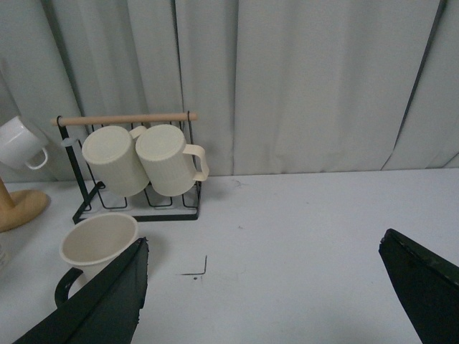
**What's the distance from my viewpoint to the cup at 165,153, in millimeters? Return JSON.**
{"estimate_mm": 411}

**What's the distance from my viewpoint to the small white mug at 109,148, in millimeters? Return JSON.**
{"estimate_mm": 415}

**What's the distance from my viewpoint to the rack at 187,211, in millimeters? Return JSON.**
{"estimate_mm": 524}

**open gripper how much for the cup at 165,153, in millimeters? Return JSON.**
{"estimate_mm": 88}

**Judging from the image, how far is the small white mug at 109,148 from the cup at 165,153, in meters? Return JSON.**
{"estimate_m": 0.08}

